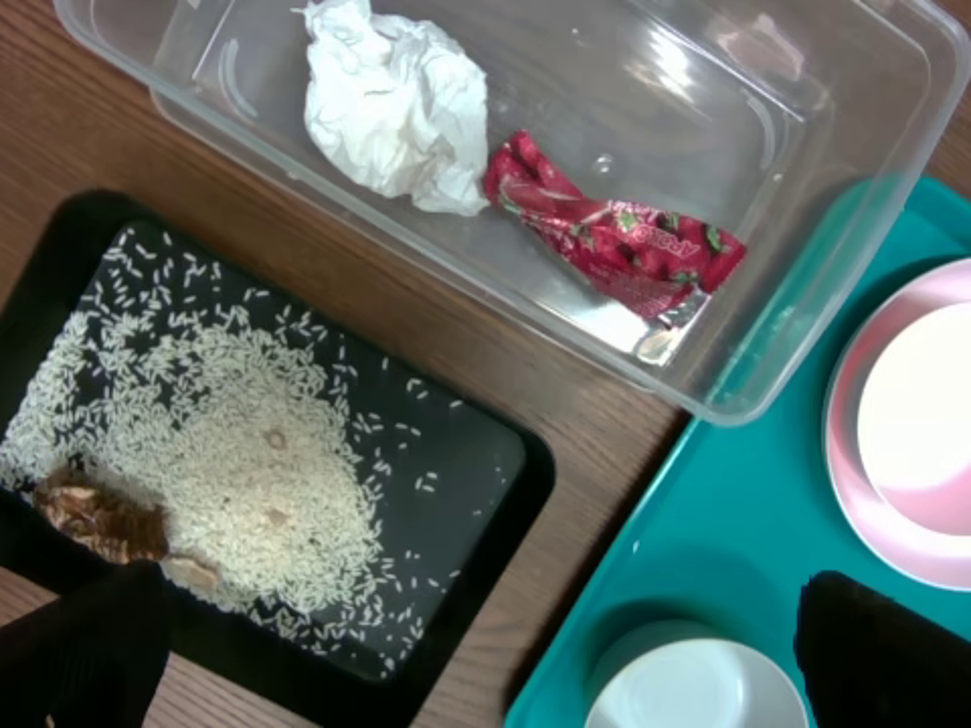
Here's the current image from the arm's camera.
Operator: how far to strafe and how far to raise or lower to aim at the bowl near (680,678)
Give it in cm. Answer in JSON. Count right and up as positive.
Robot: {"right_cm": 11.1, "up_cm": -25.3}
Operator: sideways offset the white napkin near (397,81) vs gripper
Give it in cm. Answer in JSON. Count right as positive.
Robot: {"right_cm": -4.2}
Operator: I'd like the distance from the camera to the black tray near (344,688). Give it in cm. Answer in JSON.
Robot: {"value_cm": 36.3}
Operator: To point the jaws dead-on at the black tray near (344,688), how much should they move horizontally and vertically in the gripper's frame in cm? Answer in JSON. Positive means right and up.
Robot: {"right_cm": -7.9, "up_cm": -24.8}
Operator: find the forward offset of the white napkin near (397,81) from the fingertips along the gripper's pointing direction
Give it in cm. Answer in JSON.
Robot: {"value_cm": 26.2}
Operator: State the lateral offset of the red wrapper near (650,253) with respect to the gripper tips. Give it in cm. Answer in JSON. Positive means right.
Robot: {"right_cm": 7.6}
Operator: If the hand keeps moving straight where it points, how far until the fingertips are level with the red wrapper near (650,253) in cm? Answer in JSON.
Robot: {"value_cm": 22.8}
